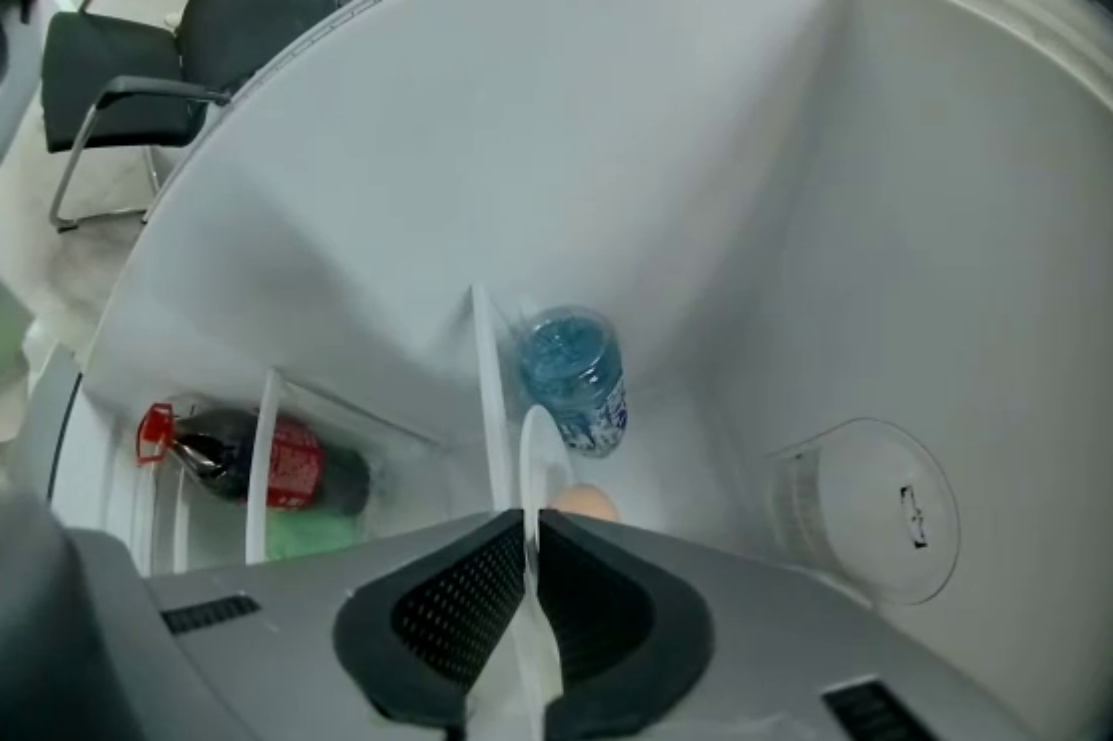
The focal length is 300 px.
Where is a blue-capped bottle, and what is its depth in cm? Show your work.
Pixel: (572, 376)
Edges: (523, 391), (622, 375)
Size in pixels = √((622 - 523)² + (391 - 375)²) = 100 px
Actual size ≈ 6.7 cm
Distance = focal length × actual size / size in pixels = 300 × 6.7 / 100 = 20.1 cm
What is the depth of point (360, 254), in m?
0.148
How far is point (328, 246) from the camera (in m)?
0.138
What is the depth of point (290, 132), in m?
0.085
